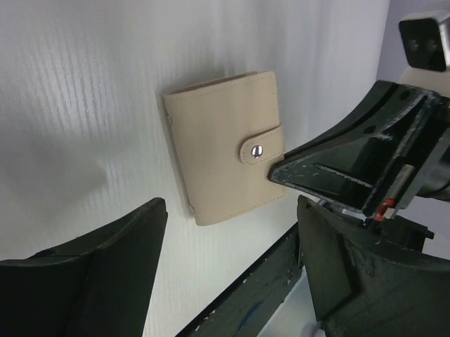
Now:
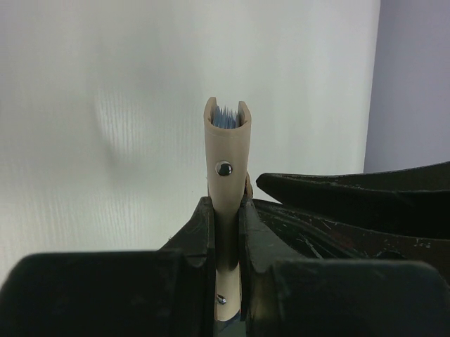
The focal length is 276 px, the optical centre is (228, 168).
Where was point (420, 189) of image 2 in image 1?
moved
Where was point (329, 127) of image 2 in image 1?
[343, 79]
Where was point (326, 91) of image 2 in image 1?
[345, 32]
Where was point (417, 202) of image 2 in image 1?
moved
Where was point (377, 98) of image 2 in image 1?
[388, 39]
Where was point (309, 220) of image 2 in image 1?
moved
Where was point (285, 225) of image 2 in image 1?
moved
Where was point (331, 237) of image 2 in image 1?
moved
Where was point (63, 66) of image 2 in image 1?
out of view
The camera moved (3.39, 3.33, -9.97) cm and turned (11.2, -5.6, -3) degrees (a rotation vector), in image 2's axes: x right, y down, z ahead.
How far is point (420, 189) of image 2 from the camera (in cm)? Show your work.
In image 1: it moved, so can't triangulate
Depth ≈ 12.2 cm
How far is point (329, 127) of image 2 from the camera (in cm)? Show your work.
In image 1: (343, 79)
Lens distortion: small
Without the rotation = (343, 79) rotated by (-11.2, 5.6, 3) degrees = (374, 140)
Parallax in x = 374 - 329 = 45 px
Pixels from centre = 374 - 228 = 146 px
Depth = (focal length · move right - pixels from centre · move ahead) / parallax = (276 · 3.39 - 146 · (-9.97)) / 45 = (935.64 - (-1455.62)) / 45 = 2391.26 / 45 = 53.1 cm
